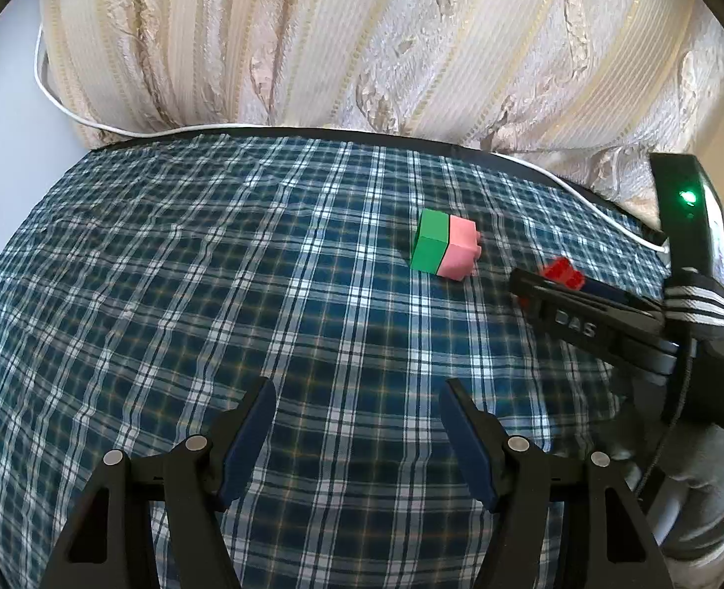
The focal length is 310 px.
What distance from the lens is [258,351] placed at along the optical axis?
0.518ft

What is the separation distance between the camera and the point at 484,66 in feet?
0.82

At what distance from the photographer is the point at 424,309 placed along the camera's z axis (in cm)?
18.8

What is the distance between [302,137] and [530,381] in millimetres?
336

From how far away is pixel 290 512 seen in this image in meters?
0.11

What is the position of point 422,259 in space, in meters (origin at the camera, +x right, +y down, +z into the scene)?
(0.040, -0.023, 0.198)

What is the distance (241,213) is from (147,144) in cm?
25.5

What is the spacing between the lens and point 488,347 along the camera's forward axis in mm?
174

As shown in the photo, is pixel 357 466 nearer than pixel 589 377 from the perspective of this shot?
Yes

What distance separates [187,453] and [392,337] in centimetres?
12.8

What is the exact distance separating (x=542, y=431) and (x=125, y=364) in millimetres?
249

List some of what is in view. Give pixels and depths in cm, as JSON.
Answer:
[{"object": "red brick", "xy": [563, 273], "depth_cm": 18.9}]

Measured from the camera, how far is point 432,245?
18.8cm

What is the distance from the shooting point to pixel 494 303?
0.641 feet

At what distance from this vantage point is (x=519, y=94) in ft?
0.86

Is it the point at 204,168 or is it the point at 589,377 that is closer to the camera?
the point at 589,377

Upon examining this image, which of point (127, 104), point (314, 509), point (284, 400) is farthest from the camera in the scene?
point (127, 104)

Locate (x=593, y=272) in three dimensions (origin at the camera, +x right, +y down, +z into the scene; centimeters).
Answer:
(22.9, -2.3, 23.7)
